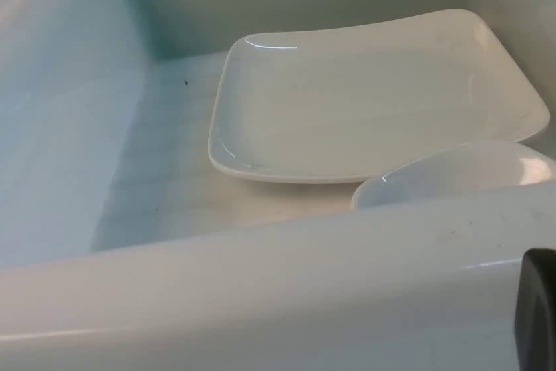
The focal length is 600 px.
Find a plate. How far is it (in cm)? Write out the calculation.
Pixel: (343, 100)
Opposite edges: (212, 120), (526, 79)
Span in pixels = sqrt((526 - 212)^2 + (120 - 79)^2) = 317 px
Real span ≈ 23.3 cm
Depth = focal length * real span / span in pixels = 600 * 23.3 / 317 = 44.1 cm
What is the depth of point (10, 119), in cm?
30.9
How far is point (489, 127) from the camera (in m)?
0.42
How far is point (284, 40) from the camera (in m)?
0.56
